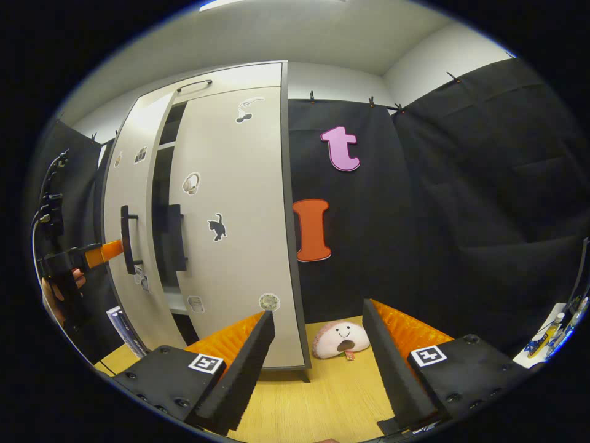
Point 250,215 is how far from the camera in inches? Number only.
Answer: 14.9
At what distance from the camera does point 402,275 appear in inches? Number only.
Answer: 37.5
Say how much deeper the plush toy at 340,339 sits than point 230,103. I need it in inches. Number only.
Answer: 7.2
